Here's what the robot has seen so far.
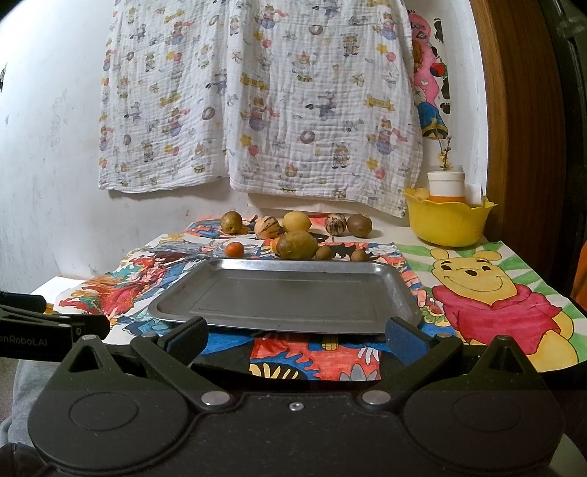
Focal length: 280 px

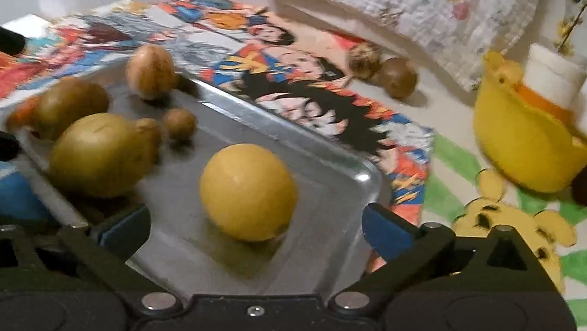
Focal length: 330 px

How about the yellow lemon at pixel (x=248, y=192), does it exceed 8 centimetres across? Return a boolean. false
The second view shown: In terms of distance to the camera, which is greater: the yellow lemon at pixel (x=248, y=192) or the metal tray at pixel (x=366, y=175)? The metal tray is more distant.
